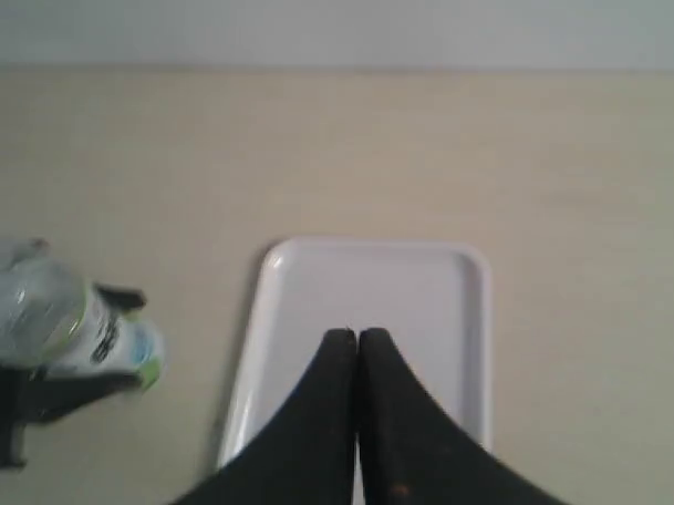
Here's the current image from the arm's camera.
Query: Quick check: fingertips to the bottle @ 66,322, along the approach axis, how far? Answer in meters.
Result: Something like 0.201 m.
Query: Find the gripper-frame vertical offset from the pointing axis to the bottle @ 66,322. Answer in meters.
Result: Shift 0.108 m down.
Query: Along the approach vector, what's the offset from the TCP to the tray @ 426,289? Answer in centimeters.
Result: Around 29.4 cm to go.
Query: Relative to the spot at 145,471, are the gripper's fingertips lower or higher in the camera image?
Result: In the camera image, the gripper's fingertips appear higher than the spot at 145,471.
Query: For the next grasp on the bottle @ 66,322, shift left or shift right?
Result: Left, judging by the image.
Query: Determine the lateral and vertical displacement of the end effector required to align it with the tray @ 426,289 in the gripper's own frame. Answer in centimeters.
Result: You'd move 6.2 cm to the right and 13.6 cm down.
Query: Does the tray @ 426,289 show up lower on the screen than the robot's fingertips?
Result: No.
